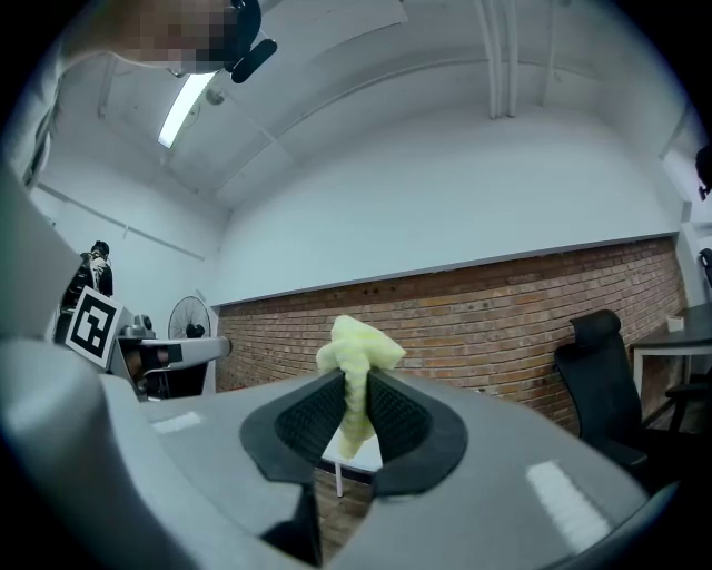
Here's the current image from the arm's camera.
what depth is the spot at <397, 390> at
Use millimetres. 75
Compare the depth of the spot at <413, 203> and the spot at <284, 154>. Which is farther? spot at <284, 154>
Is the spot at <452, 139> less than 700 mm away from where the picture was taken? no
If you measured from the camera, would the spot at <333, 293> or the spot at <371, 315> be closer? spot at <371, 315>
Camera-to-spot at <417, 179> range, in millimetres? 1075
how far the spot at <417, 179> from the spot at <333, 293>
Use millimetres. 1068
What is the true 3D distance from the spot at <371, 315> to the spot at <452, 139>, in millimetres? 1586
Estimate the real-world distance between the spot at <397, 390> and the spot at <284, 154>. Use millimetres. 2565
